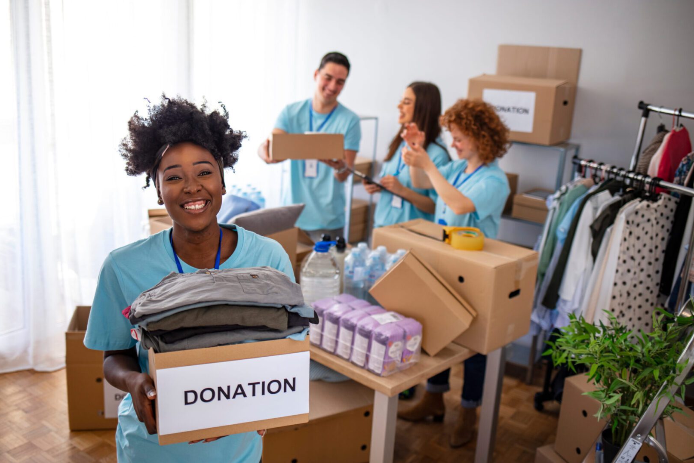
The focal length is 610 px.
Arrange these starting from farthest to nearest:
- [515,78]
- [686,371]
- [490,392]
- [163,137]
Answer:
[515,78], [490,392], [686,371], [163,137]

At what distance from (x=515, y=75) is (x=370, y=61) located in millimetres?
1185

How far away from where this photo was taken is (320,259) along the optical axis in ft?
7.77

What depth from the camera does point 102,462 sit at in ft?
8.39

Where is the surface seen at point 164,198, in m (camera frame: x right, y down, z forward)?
(-0.41, -0.07, 1.37)

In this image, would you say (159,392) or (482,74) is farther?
(482,74)

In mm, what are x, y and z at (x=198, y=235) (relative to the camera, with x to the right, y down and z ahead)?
(-336, 9, 1378)

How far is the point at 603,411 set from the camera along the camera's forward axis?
1854mm

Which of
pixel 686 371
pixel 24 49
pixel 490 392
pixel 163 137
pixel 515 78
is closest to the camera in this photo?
pixel 163 137

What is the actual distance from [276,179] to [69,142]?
162cm

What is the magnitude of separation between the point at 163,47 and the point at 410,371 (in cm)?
243

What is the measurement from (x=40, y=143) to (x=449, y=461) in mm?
2474

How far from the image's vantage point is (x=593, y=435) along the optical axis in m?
2.33

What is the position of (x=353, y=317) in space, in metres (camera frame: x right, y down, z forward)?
(0.02, 0.29, 2.04)

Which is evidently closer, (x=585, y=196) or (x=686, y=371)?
(x=686, y=371)

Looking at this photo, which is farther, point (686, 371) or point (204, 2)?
point (204, 2)

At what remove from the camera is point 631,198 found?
2893 millimetres

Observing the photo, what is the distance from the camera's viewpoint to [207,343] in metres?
1.15

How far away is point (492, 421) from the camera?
8.18 ft

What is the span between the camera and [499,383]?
7.96 feet

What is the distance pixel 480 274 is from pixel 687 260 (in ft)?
3.64

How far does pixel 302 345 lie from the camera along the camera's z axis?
3.97 feet

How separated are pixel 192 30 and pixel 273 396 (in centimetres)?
296
